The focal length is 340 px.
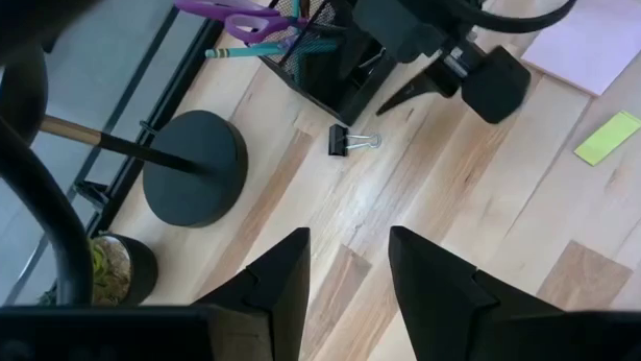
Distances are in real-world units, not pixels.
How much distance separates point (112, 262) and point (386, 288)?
12.56 inches

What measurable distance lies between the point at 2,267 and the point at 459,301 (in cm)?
287.7

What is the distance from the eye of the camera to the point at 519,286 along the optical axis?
0.956ft

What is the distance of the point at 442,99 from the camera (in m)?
0.350

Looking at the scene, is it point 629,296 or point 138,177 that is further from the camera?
point 138,177

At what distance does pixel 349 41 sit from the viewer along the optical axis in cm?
27.9

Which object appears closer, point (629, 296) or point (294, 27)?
point (629, 296)

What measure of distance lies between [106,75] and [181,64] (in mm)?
1930

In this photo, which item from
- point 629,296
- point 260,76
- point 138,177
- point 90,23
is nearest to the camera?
point 629,296

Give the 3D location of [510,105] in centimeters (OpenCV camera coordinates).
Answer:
(12.5, -4.9, 22.1)

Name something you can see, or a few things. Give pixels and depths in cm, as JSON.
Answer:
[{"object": "binder clip", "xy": [352, 142], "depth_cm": 37.8}]

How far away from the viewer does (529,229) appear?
297 millimetres

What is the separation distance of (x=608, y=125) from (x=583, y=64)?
6.0cm

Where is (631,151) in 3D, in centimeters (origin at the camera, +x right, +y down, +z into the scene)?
(26.1, -2.4, 28.0)

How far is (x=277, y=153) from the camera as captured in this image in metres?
0.413

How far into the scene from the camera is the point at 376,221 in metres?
0.351

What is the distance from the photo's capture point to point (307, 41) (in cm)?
35.6

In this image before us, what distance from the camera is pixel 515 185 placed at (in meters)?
0.308
